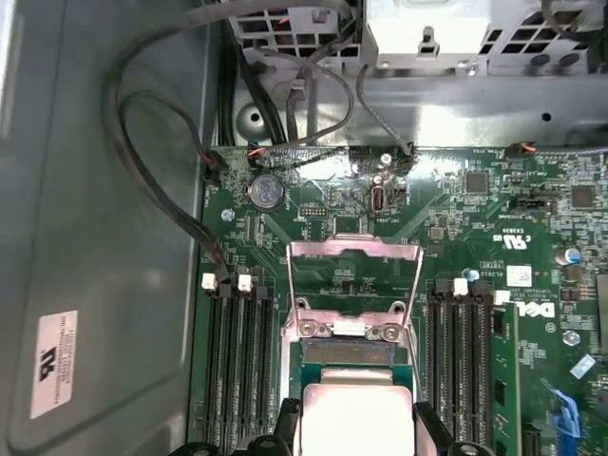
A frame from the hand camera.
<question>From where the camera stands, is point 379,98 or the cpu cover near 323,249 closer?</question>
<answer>The closer one is the cpu cover near 323,249.</answer>
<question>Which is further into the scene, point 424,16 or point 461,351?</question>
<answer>It would be point 461,351.</answer>
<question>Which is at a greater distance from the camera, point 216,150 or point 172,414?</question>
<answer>Point 216,150 is the farther one.</answer>
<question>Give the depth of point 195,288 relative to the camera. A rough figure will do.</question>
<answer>Depth: 23 cm.</answer>
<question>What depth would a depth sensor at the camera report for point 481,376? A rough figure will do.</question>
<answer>Approximately 20 cm.</answer>
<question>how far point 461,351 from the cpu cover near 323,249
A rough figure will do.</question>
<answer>approx 10 cm</answer>
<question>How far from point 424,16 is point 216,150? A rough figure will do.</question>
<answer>The distance is about 14 cm.</answer>
